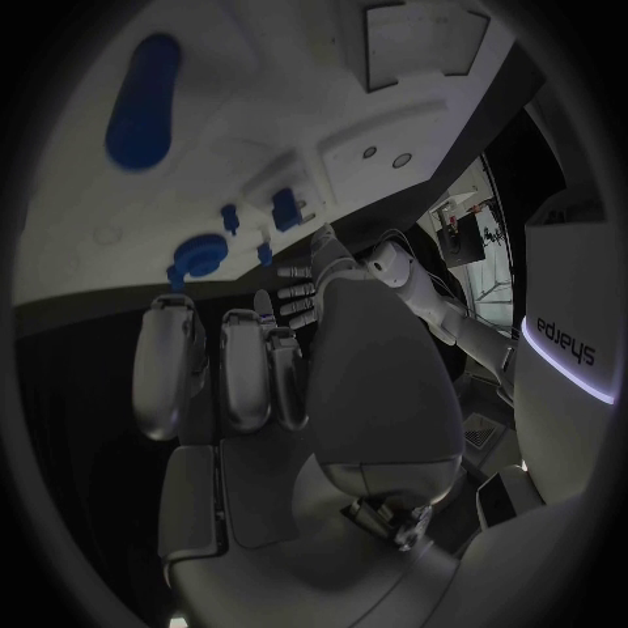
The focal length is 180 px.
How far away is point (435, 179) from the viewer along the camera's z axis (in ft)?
0.732

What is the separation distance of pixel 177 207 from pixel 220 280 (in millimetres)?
218

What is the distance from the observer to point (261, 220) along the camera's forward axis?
18.1cm

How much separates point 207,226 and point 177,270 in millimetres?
59

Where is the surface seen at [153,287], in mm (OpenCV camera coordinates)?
(-212, -29, 182)

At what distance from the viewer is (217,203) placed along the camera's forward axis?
0.123 m

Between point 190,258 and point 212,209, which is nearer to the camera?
point 212,209

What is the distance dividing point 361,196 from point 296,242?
13.2cm

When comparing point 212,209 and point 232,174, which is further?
point 212,209

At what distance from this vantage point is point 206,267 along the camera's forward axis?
0.178 metres

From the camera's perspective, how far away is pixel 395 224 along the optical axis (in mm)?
435

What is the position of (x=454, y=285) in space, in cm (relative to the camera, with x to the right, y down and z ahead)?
(101.2, -15.3, 97.1)

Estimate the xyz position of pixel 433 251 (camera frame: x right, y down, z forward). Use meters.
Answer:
(0.867, -0.344, 1.016)

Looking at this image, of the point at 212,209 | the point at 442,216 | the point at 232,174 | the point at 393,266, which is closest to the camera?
the point at 232,174

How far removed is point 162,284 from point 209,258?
0.313ft

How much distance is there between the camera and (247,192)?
12.4 centimetres

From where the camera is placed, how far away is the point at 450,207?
3.063 feet

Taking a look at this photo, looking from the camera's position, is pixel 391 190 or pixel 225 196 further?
pixel 391 190

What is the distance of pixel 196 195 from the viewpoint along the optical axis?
10.1 cm

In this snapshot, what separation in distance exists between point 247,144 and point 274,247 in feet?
0.623

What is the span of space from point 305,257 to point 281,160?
0.317m

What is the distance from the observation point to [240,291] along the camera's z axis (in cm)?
47.6

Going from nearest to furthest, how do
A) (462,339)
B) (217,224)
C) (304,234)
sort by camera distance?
(217,224), (304,234), (462,339)
